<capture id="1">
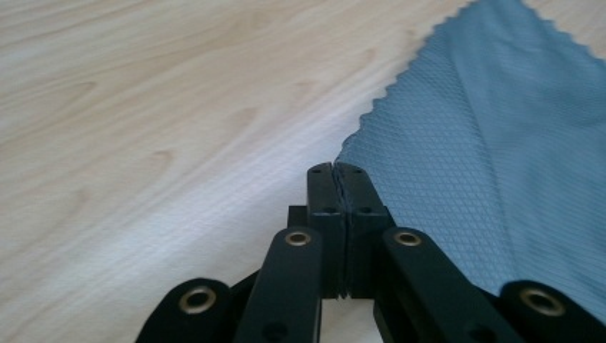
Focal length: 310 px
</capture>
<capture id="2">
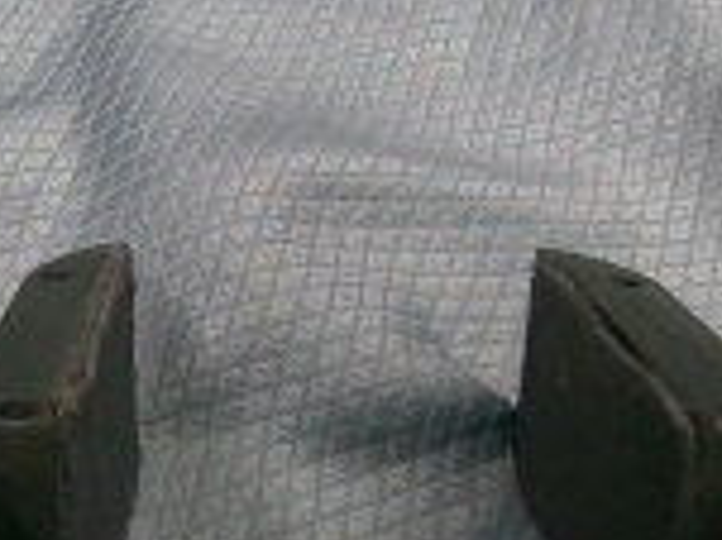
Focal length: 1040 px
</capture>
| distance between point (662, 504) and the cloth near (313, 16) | 8.0 cm |
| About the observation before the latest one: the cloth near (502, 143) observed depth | 16.6 cm |
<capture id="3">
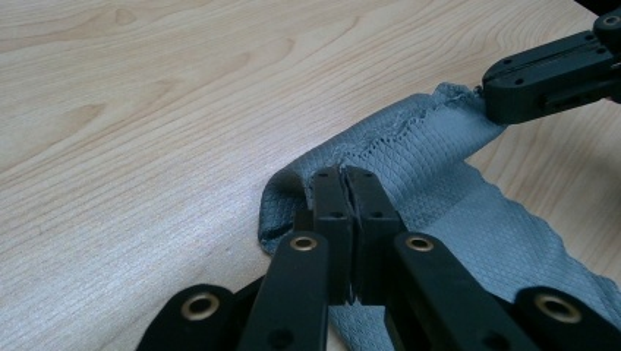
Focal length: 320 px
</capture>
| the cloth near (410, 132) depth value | 11.2 cm |
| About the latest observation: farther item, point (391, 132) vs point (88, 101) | point (88, 101) |
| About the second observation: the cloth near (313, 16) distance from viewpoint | 13.3 cm |
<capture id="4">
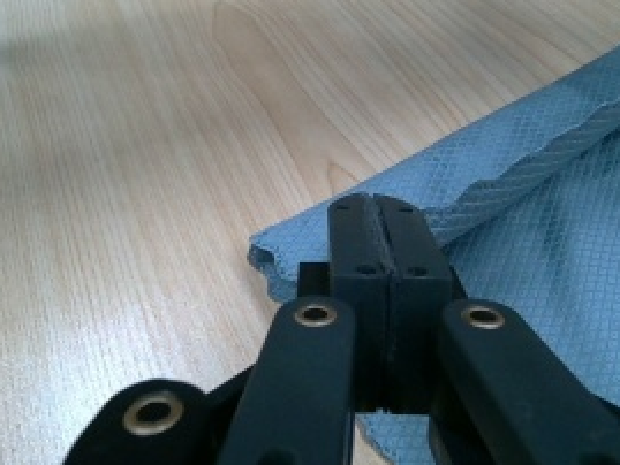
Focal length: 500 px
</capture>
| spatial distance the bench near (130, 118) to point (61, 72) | 5.1 cm |
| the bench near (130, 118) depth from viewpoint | 21.2 cm |
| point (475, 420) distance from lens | 6.2 cm |
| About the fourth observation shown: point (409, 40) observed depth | 23.3 cm |
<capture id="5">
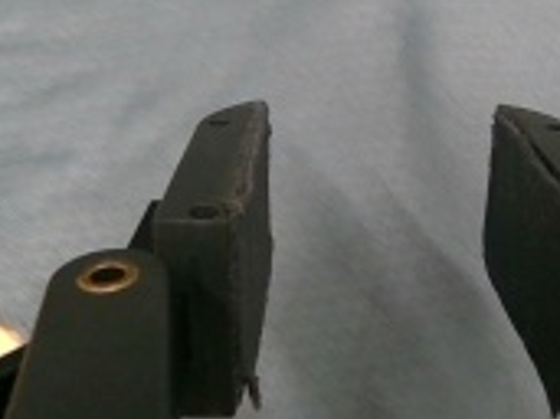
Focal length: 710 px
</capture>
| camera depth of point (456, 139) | 12.8 cm |
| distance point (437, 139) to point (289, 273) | 3.7 cm |
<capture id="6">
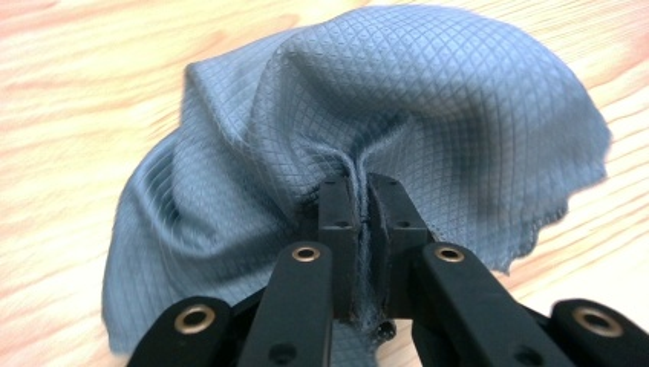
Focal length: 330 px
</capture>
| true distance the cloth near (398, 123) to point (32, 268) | 13.0 cm |
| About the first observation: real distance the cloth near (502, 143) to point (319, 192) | 12.8 cm |
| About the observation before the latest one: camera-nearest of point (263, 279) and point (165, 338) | point (165, 338) |
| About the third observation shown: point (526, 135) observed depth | 20.5 cm |
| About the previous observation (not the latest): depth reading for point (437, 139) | 12.9 cm |
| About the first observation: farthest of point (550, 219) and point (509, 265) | point (550, 219) |
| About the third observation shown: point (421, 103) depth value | 12.6 cm |
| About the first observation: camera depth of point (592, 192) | 15.8 cm |
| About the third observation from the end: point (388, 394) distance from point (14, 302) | 13.5 cm |
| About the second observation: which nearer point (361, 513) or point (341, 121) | point (361, 513) |
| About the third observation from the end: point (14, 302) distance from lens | 16.5 cm |
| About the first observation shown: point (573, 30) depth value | 20.7 cm |
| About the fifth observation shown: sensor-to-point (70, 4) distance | 14.6 cm |
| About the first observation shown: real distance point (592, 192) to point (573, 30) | 12.1 cm |
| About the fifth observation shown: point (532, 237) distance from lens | 8.6 cm |
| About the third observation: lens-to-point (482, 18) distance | 27.7 cm |
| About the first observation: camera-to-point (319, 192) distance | 9.3 cm |
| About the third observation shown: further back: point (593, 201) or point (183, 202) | point (593, 201) |
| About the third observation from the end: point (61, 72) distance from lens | 23.2 cm |
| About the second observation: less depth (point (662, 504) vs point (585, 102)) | point (662, 504) |
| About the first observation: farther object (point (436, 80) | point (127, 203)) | point (436, 80) |
